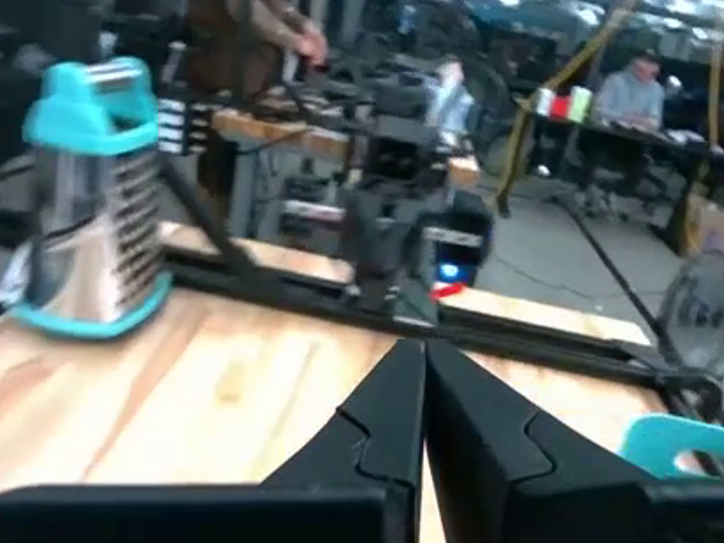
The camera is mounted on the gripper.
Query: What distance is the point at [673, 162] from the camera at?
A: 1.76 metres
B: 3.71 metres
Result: B
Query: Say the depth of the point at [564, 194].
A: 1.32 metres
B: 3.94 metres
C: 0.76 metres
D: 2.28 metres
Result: B
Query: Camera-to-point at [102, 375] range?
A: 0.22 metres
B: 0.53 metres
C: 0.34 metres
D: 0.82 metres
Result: B
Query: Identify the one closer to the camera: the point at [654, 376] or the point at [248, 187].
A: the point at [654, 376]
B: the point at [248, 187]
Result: A
